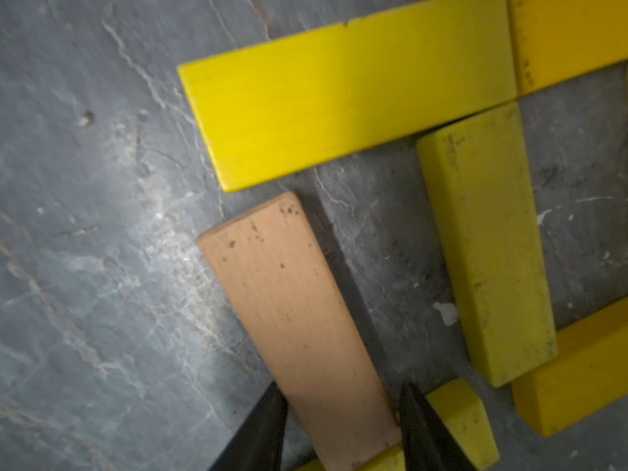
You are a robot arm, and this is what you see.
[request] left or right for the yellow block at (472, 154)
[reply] right
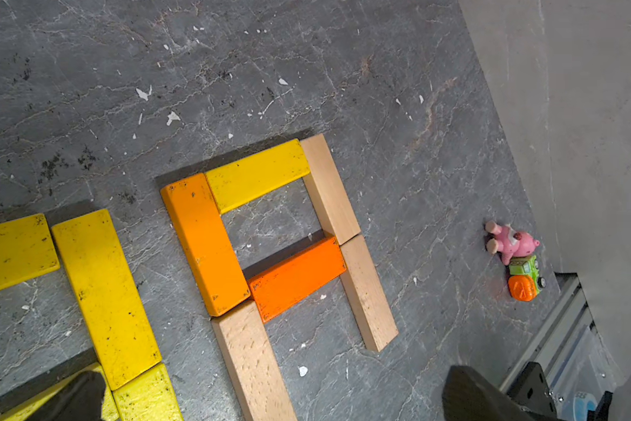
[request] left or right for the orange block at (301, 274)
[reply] right
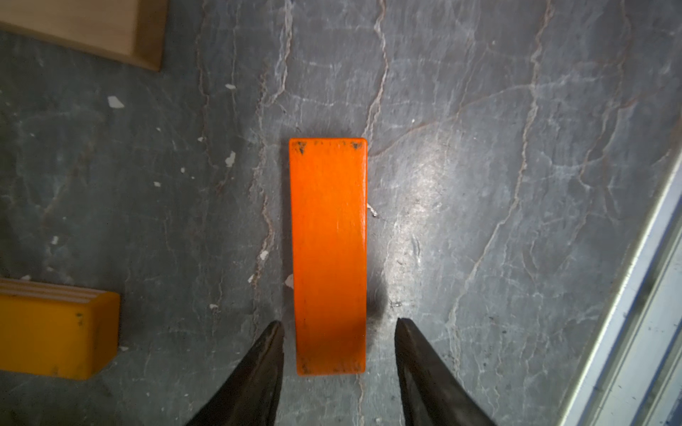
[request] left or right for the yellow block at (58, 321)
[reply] left
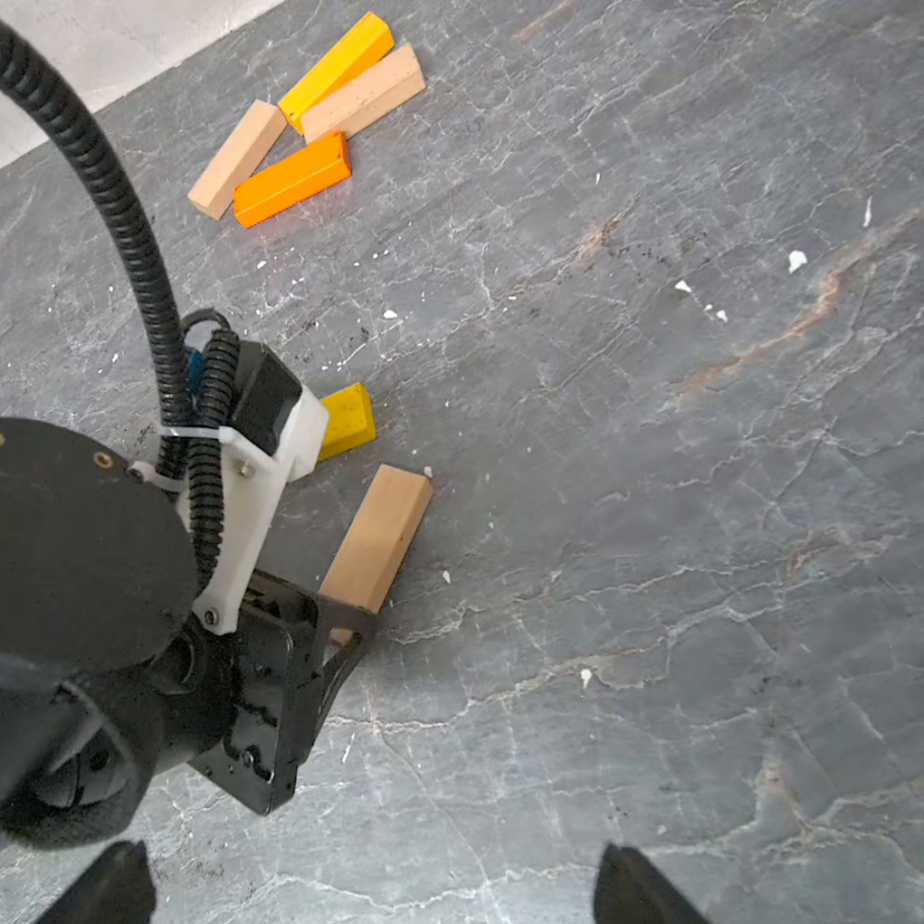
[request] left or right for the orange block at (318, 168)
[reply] left
